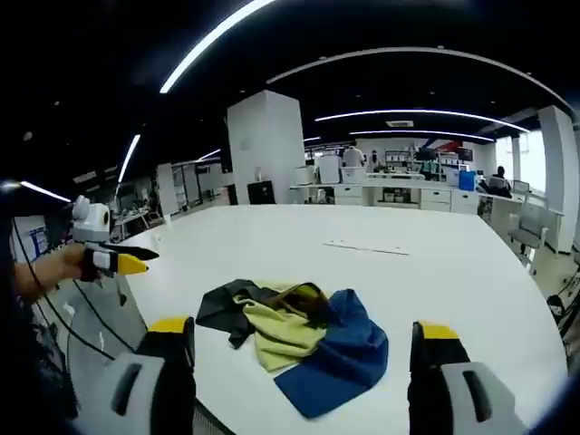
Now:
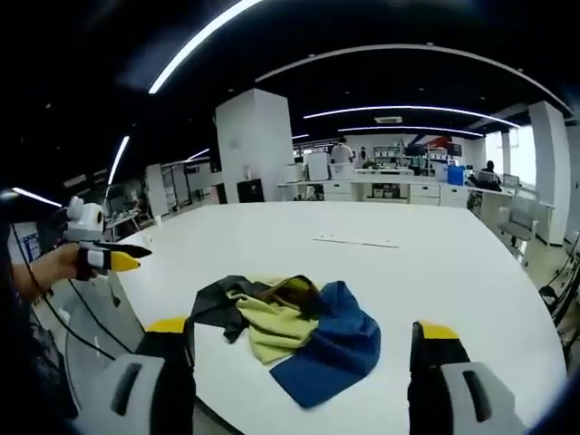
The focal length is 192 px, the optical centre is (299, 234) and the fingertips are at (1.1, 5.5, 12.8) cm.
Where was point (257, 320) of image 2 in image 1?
[264, 326]
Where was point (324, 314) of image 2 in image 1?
[332, 323]
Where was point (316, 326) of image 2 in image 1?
[324, 336]
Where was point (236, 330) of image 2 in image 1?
[242, 336]
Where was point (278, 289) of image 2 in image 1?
[286, 296]
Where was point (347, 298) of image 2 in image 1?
[356, 307]
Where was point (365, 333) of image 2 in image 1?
[373, 345]
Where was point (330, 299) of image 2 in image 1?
[338, 308]
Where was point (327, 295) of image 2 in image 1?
[335, 303]
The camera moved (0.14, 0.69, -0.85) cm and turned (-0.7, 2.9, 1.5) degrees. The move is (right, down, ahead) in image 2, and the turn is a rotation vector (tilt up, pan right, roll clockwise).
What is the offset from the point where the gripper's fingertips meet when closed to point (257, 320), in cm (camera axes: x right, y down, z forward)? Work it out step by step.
Same point in image 1: (264, 326)
Lens distortion: small
Without the rotation = (264, 326) rotated by (0.7, -2.9, -1.5) degrees = (257, 325)
Shift in y = 325 − 320 = 5 px, too small to triangulate
Depth by eye ≈ 31.5 cm
Right of the camera ≈ -7.5 cm
Down from the camera ≈ 15.5 cm
Offset = (right, down, depth) − fingertips = (-7.5, 15.5, 31.5) − (1.1, 5.5, 12.8) = (-8.6, 10.0, 18.7) cm
Between the fingers? no
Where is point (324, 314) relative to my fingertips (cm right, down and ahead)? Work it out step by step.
Same point in image 1: (332, 323)
Lens distortion: small
Without the rotation = (332, 323) rotated by (0.7, -2.9, -1.5) degrees = (324, 319)
Shift in y = 319 − 314 = 5 px, too small to triangulate
Depth by eye ≈ 29.4 cm
Right of the camera ≈ 4.1 cm
Down from the camera ≈ 13.3 cm
Offset = (right, down, depth) − fingertips = (4.1, 13.3, 29.4) − (1.1, 5.5, 12.8) = (3.0, 7.8, 16.6) cm
Between the fingers? no
